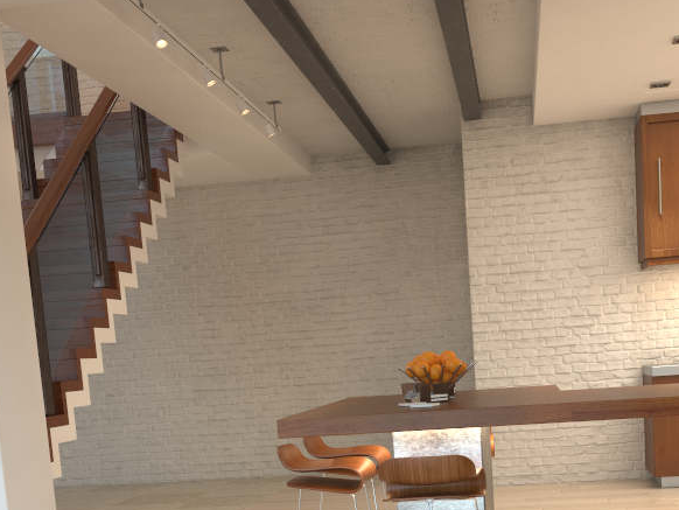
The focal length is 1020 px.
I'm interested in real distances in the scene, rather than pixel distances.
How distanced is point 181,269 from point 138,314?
0.64 m

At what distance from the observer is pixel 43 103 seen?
8.54 m

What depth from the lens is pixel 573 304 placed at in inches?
320

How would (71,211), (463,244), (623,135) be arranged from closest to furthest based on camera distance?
(71,211)
(623,135)
(463,244)

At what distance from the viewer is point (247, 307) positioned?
10182 mm

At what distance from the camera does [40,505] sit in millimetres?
4554

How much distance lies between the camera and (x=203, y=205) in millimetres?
10338

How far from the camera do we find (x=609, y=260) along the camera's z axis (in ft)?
26.6

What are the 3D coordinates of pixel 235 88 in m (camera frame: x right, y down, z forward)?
(-0.66, -1.02, 6.97)

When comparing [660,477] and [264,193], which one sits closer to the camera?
[660,477]

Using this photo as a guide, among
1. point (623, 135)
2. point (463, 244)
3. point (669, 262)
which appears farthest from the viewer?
point (463, 244)

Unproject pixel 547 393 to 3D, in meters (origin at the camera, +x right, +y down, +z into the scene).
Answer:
(0.93, 0.60, 4.48)

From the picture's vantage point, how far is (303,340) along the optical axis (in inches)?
396

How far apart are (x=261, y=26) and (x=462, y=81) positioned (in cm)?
154

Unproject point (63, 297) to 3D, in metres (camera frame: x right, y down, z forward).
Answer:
(-1.64, 0.26, 6.28)

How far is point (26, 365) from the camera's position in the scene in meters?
4.64

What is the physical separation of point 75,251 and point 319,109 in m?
2.59

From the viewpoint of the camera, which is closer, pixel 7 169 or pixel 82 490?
pixel 7 169

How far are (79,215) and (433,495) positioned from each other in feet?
12.3

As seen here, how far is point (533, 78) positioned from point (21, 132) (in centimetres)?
375

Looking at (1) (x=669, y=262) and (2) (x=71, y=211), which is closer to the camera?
(2) (x=71, y=211)

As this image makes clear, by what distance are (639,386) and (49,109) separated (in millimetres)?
5712

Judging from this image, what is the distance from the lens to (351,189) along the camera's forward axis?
10099 mm
